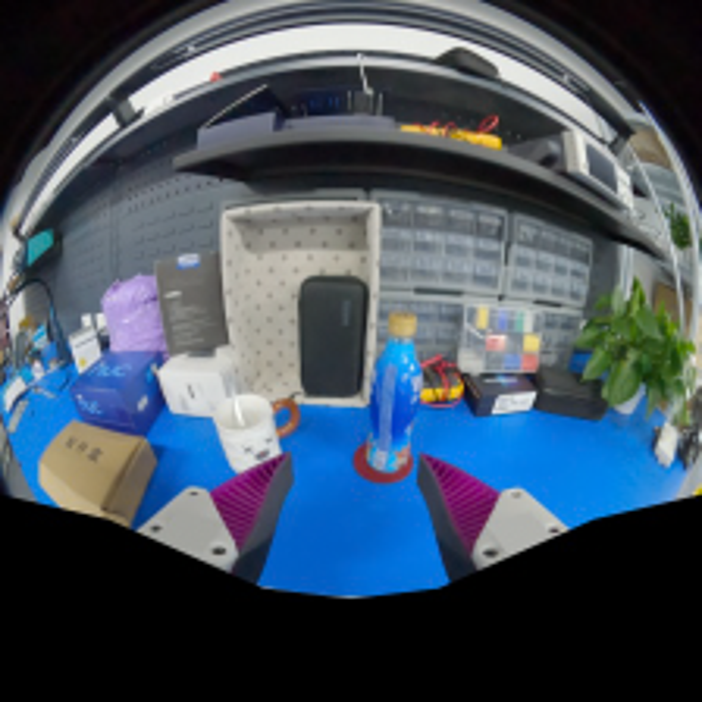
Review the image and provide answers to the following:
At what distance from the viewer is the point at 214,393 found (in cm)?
55.2

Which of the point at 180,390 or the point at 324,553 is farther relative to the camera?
the point at 180,390

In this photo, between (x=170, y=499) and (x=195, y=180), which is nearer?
(x=170, y=499)

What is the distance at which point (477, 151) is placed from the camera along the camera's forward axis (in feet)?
1.20

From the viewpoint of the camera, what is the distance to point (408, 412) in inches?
15.79

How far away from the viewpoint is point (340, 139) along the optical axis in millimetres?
374

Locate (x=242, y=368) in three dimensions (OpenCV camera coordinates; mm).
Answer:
(-263, 45, 619)

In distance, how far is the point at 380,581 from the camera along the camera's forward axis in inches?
10.91

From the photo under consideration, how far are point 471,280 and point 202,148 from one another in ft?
2.29

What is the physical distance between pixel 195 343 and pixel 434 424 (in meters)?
0.62

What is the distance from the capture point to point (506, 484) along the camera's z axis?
0.42 meters

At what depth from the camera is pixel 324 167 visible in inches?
25.71

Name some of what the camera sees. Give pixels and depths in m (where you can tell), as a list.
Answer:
- white cup [249, 434]: 0.389 m
- clear container [499, 340]
- green plant [647, 352]
- blue box [123, 390]: 0.423 m
- blue table [352, 534]: 0.353 m
- cardboard box [98, 471]

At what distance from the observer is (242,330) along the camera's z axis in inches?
24.11

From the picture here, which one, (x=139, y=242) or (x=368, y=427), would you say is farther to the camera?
(x=139, y=242)

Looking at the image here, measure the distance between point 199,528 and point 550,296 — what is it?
2.936 ft

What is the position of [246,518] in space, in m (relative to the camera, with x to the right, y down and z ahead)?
(-0.039, 0.062, 0.081)

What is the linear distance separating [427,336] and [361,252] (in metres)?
0.28
